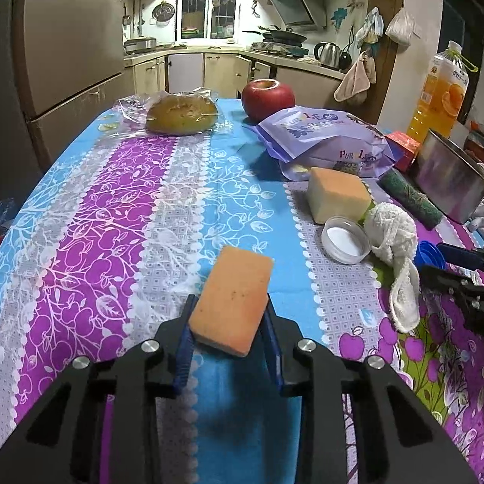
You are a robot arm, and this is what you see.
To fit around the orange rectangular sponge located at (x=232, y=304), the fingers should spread 0.029m.
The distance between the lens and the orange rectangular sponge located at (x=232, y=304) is 0.099m.
